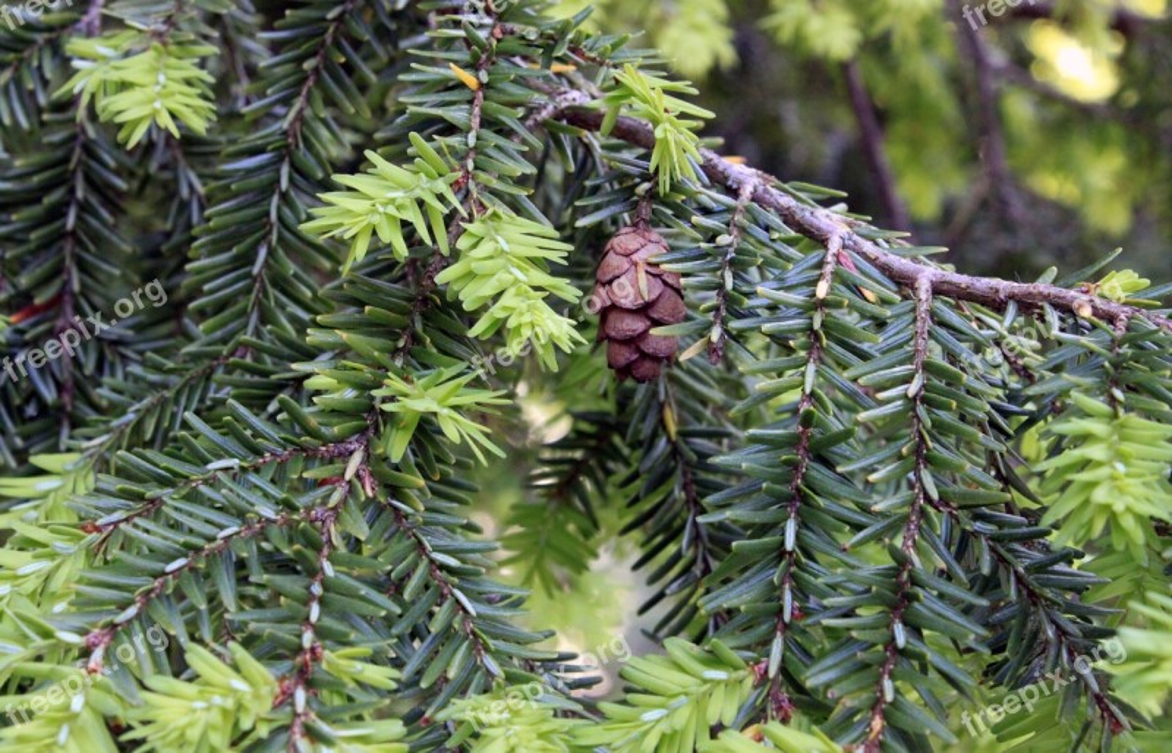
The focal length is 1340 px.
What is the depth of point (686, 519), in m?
0.224
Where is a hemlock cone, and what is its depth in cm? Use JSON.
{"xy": [636, 303], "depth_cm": 18.9}
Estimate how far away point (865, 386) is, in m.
0.180
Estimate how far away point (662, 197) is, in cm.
19.8
